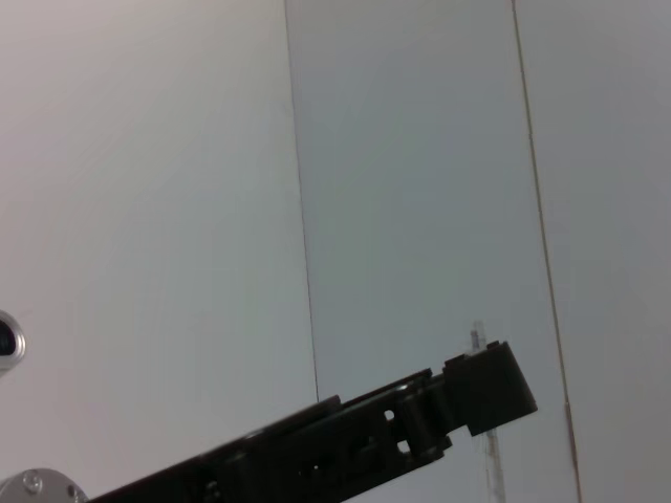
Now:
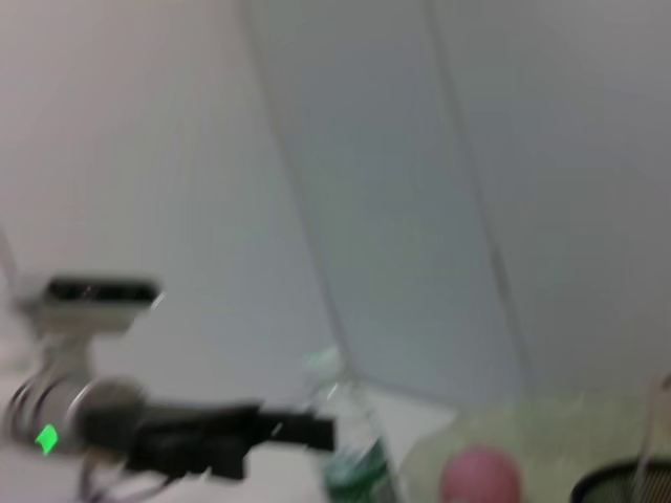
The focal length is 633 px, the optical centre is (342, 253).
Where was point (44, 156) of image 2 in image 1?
[32, 204]
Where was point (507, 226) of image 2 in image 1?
[591, 373]
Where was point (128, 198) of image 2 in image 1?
[116, 271]
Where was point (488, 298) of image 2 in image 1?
[547, 466]
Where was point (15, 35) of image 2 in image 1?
[37, 69]
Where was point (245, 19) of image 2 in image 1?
[291, 110]
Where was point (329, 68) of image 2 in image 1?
[379, 165]
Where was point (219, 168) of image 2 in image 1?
[229, 259]
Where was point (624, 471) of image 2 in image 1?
out of view
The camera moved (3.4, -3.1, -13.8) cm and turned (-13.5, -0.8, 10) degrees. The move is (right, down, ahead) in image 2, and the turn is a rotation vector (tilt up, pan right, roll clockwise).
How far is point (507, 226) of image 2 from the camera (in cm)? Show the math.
Match in image 1: (591, 373)
Lens distortion: small
Without the rotation = (591, 373) rotated by (13.5, 0.8, -10) degrees = (603, 178)
Parallax in x = 603 - 507 = 96 px
Pixels from centre = 603 - 342 = 261 px
Depth = (focal length * move right - pixels from centre * move ahead) / parallax = (633 * 3.4 - 261 * (-13.8)) / 96 = (2152.2 - (-3601.8)) / 96 = 5754 / 96 = 59.9 cm
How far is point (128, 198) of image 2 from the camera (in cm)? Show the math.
Match in image 1: (116, 271)
Lens distortion: small
Without the rotation = (116, 271) rotated by (13.5, 0.8, -10) degrees = (116, 160)
Parallax in y = 160 - 198 = -38 px
Pixels from centre = 160 - 253 = -93 px
Depth = (focal length * move down - pixels from centre * move ahead) / parallax = (633 * (-3.1) - (-93) * (-13.8)) / (-38) = (-1962.3 - 1283.4) / (-38) = -3245.7 / (-38) = 85.4 cm
